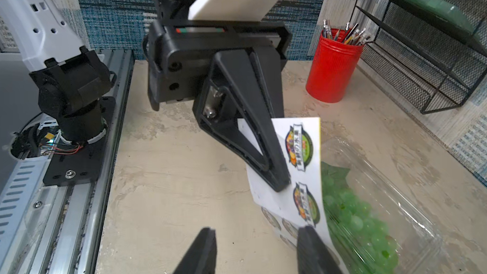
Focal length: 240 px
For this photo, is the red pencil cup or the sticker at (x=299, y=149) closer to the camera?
sticker
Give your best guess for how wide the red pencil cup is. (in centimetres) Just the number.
10.1
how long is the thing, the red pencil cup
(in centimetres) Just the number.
15.0
